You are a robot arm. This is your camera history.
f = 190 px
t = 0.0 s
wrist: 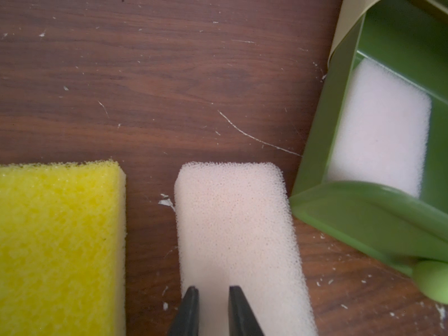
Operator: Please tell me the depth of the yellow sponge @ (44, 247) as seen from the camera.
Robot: 3.9 inches
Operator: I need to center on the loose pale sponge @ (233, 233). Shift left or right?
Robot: Right
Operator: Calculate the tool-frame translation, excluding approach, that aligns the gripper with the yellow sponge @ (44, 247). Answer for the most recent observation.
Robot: Left 3.4 inches / up 0.6 inches
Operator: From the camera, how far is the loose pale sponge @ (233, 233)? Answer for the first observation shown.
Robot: 4.5 inches
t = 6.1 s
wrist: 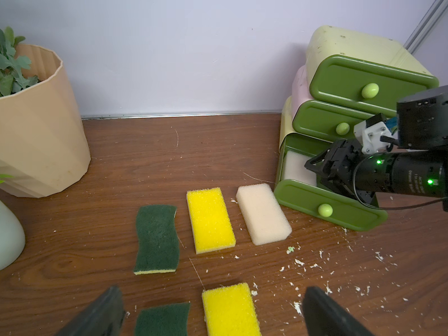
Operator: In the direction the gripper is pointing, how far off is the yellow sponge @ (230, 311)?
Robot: 3.7 inches
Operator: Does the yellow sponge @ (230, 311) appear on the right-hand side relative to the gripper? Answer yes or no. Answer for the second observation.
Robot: Yes
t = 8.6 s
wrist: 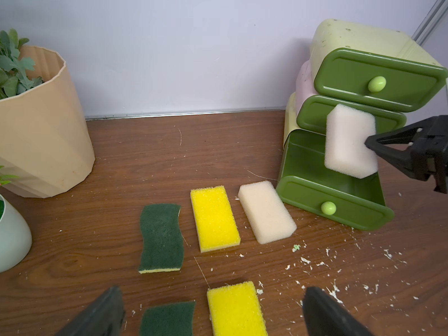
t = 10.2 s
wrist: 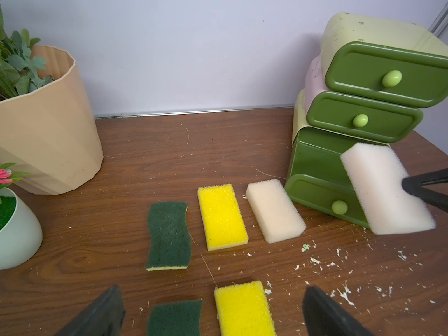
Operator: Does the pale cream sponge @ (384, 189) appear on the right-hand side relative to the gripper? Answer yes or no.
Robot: Yes
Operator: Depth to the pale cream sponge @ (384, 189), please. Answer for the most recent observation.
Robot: 9.3 inches
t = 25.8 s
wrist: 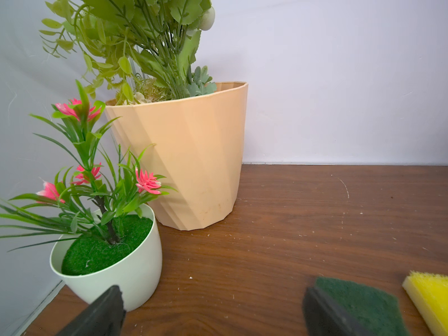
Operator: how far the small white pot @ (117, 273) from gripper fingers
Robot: 4.4 inches
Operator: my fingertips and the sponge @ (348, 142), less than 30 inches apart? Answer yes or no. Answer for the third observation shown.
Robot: Yes
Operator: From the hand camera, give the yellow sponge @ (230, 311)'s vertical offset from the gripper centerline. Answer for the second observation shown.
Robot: Down 7.0 inches
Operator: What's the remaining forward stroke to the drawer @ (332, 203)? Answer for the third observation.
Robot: 9.3 inches
